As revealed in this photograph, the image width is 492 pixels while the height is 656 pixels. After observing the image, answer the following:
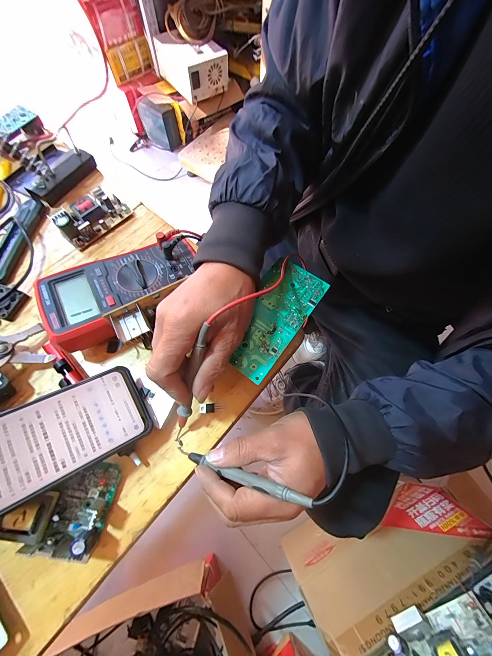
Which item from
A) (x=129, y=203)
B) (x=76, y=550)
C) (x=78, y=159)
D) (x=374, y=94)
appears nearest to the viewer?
(x=374, y=94)

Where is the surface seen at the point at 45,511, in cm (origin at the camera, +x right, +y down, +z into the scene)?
(-17.1, 15.7, 23.3)

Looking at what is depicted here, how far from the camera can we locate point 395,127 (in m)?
0.22

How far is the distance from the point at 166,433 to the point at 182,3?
5.074ft

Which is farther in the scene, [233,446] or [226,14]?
[226,14]

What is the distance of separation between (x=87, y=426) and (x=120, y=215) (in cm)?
30.1

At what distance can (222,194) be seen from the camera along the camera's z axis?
266 mm

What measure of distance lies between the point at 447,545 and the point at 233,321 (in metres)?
0.51

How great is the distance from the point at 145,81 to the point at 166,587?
1813 millimetres

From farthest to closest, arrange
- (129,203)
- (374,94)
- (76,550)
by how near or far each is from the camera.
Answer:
(129,203) > (76,550) > (374,94)

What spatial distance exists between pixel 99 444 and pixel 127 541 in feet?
0.31

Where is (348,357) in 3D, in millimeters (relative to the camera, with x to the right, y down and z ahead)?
(167, 47, 429)

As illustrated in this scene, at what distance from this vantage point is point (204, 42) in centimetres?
105.8

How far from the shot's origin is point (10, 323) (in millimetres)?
337

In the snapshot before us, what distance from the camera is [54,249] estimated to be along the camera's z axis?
0.39m

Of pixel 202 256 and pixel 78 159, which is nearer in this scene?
pixel 202 256

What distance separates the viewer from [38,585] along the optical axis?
0.24 meters

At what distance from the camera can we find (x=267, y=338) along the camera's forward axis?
0.29m

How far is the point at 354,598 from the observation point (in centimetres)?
39.8

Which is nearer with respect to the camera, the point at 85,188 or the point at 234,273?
the point at 234,273

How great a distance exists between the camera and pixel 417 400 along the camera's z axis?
251 mm

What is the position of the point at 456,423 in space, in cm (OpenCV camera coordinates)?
(18.8, 8.5, 23.6)

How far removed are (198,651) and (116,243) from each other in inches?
32.46
